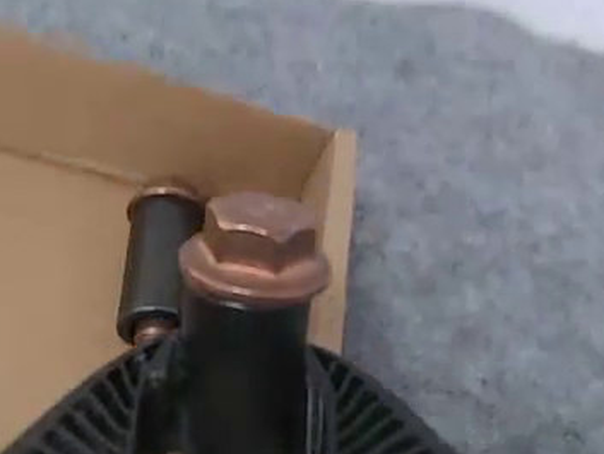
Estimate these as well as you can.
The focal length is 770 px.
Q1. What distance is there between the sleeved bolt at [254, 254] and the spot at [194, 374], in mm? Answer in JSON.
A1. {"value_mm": 20}

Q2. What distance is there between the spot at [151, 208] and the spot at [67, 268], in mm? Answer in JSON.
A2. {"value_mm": 28}

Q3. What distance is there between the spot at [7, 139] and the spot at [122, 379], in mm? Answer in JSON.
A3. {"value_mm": 149}

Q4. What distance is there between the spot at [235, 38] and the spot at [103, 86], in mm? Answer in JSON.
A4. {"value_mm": 115}

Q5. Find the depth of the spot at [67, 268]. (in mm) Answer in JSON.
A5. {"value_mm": 211}

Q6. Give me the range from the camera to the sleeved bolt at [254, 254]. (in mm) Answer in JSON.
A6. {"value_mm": 107}

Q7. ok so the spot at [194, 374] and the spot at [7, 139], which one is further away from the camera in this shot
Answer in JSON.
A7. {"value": "spot at [7, 139]"}

